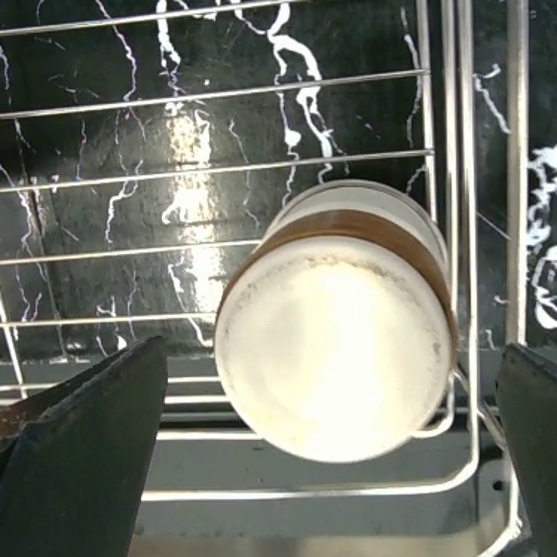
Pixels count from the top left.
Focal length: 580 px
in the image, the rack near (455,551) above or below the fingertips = Below.
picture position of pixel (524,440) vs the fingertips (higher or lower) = Lower.
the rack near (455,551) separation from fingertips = 9.1 cm.
